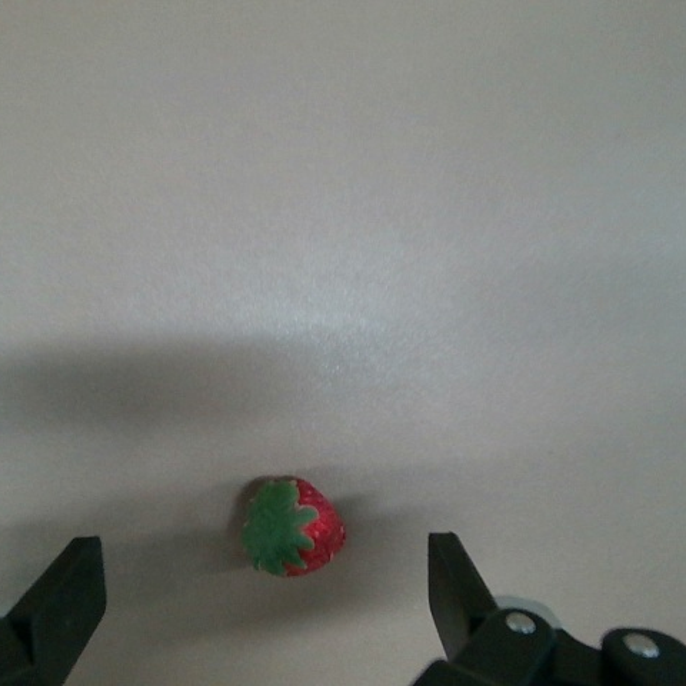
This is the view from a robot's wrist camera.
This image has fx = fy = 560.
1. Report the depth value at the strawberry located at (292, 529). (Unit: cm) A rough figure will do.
The strawberry located at (292, 529) sits about 18 centimetres away.
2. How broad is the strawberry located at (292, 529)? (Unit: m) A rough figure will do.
I'd put it at 0.03 metres.
